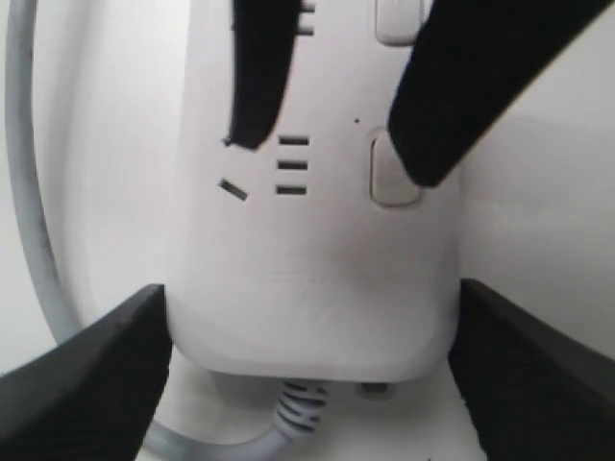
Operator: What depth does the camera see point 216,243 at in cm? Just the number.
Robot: 11.1
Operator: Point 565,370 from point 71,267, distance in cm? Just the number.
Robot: 12.9
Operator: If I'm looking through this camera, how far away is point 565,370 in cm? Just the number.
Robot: 7.5
